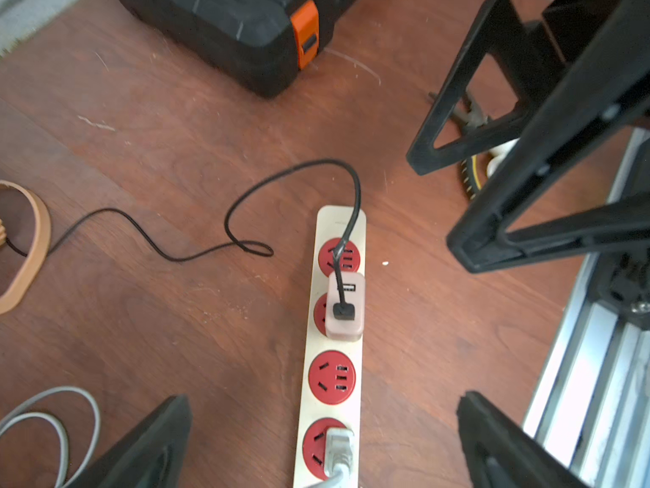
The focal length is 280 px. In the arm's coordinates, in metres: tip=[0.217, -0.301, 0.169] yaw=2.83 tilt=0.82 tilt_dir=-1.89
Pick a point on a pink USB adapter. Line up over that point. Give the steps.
Pink USB adapter: at (345, 327)
Going straight down, the gripper lands at: (325, 373)
Error right in the picture ≈ 0.014 m
Error up in the picture ≈ 0.030 m
Picture right, in the arm's axes = (cos(yaw), sin(yaw)) = (cos(2.83), sin(2.83)) = (-0.952, 0.307)
Picture up, in the arm's axes = (-sin(yaw), cos(yaw)) = (-0.307, -0.952)
Move = error right × picture right + error up × picture up = 0.014 × (-0.952, 0.307) + 0.030 × (-0.307, -0.952) = (-0.023, -0.024) m
Goal = tip + move = (0.217, -0.301) + (-0.023, -0.024) = (0.194, -0.325) m
Distance to move = √((-0.023)² + (-0.024)²) = 0.033 m
Lined up already (within 0.02 m)? 0.033 ≥ 0.02, so no
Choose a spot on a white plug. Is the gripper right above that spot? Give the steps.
White plug: at (339, 450)
Going straight down, the gripper lands at: (325, 373)
Error right in the picture ≈ 0.009 m
Error up in the picture ≈ -0.044 m
Picture right, in the arm's axes = (cos(yaw), sin(yaw)) = (cos(2.83), sin(2.83)) = (-0.952, 0.307)
Picture up, in the arm's axes = (-sin(yaw), cos(yaw)) = (-0.307, -0.952)
Move = error right × picture right + error up × picture up = 0.009 × (-0.952, 0.307) + (-0.044) × (-0.307, -0.952) = (0.005, 0.045) m
Goal = tip + move = (0.217, -0.301) + (0.005, 0.045) = (0.222, -0.256) m
Distance to move = √(0.005² + 0.045²) = 0.045 m
Lined up (within 0.02 m)? 0.045 ≥ 0.02, so no
